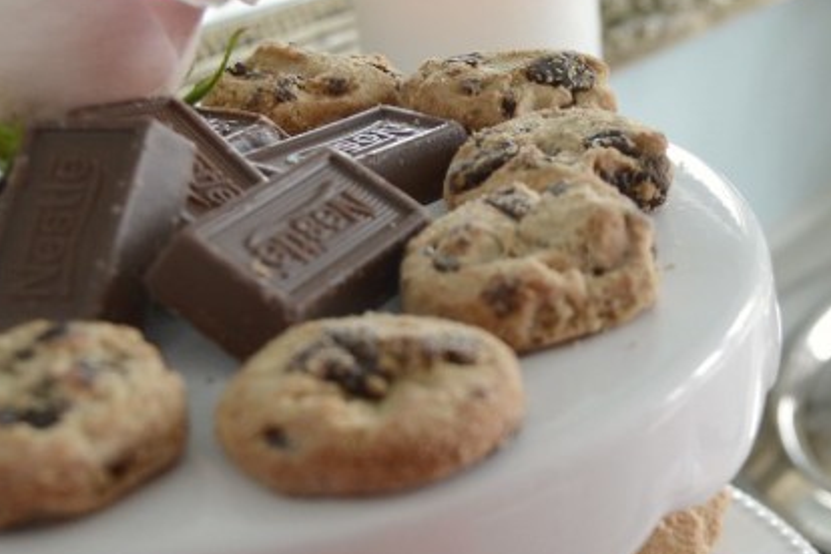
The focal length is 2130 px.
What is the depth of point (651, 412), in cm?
39.7
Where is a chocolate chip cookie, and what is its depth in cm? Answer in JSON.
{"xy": [368, 406], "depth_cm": 39.1}
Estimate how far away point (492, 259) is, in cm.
41.9
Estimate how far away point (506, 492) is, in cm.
38.6
